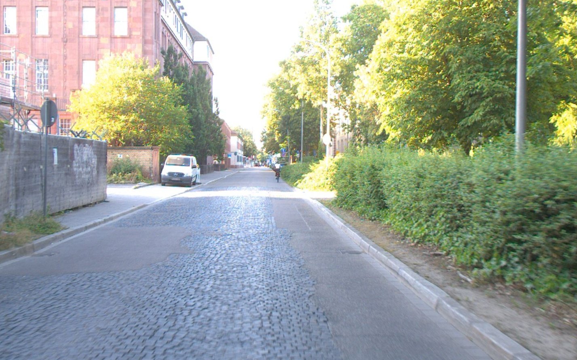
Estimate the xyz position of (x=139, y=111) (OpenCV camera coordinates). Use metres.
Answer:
(-9.73, -4.26, 42.31)

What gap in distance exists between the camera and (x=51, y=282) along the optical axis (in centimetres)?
924

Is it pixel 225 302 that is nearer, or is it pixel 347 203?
pixel 225 302

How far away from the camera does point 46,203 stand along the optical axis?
17.0 metres

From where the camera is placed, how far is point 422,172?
1318 cm

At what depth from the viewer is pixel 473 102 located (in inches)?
945

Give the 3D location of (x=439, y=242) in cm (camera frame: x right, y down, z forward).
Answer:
(250, 99, 1089)

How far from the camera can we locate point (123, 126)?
137 feet

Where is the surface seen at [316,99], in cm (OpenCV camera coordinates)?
(225, -613, 5226)

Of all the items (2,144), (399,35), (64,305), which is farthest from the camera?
(399,35)

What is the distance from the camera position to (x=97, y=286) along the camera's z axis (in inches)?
342

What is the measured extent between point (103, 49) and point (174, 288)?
160ft

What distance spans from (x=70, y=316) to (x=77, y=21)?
5104 centimetres

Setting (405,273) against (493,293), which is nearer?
(493,293)

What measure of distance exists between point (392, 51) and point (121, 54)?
32997 mm

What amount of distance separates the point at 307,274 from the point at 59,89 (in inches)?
1919

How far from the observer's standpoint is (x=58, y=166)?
1802cm

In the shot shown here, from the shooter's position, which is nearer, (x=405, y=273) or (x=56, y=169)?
(x=405, y=273)

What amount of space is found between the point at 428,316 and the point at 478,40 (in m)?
18.3

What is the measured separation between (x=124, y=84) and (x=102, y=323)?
37591 millimetres

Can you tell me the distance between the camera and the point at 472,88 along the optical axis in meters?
23.4

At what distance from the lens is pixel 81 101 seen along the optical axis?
4585cm

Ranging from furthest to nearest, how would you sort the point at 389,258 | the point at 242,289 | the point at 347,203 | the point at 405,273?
the point at 347,203 → the point at 389,258 → the point at 405,273 → the point at 242,289
